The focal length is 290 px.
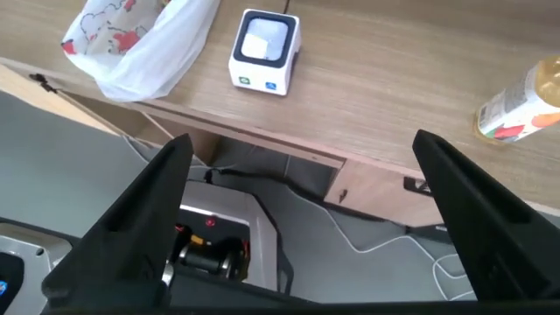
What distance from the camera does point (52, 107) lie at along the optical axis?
1153 mm

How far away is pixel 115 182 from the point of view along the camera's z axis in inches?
48.02

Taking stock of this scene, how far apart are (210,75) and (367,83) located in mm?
273

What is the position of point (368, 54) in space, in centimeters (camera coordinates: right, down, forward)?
(15.8, -17.9, 50.7)

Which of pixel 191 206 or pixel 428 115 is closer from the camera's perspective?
pixel 428 115

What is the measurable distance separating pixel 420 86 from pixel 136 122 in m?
0.996

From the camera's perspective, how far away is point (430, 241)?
3.609ft

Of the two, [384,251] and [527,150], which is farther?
[384,251]

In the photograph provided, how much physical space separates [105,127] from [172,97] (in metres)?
0.852

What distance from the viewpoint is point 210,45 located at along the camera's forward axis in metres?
0.528

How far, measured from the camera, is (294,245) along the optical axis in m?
1.122

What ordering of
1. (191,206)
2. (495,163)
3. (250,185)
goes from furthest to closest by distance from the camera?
(250,185), (191,206), (495,163)

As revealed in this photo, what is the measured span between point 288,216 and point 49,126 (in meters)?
1.191

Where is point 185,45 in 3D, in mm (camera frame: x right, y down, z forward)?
(-160, -187, 483)

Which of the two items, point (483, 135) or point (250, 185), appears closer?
point (483, 135)

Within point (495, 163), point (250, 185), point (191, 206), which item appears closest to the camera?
point (495, 163)

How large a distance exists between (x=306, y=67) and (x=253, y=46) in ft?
0.343

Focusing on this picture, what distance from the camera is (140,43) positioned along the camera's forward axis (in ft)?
1.376

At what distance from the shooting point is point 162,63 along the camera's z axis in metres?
0.455

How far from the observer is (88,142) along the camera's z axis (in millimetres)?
1290

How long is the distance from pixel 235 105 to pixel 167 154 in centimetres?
39.2

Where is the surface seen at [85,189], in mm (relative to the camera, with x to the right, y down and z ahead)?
(-832, 146, 1216)

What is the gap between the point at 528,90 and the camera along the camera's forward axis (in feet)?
1.125
